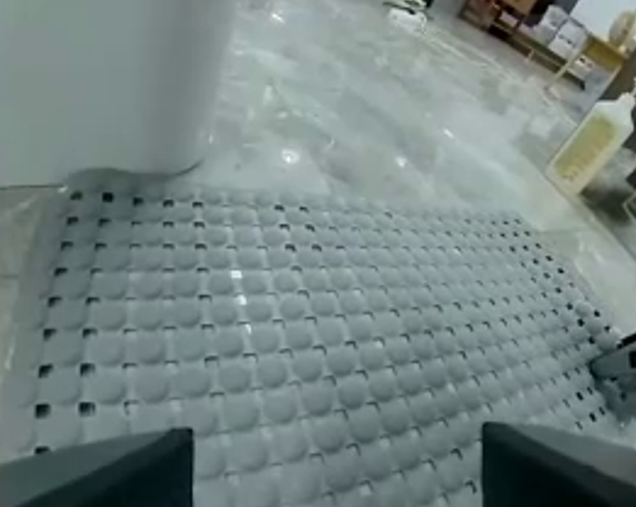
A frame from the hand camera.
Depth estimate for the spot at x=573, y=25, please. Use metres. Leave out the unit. 3.796
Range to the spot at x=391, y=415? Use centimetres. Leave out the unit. 26.9
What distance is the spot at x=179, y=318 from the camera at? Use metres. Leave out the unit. 0.273
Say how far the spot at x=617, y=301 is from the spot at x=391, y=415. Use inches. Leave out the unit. 20.5
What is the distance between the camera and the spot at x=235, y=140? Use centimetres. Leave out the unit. 45.3
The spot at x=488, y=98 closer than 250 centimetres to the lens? yes
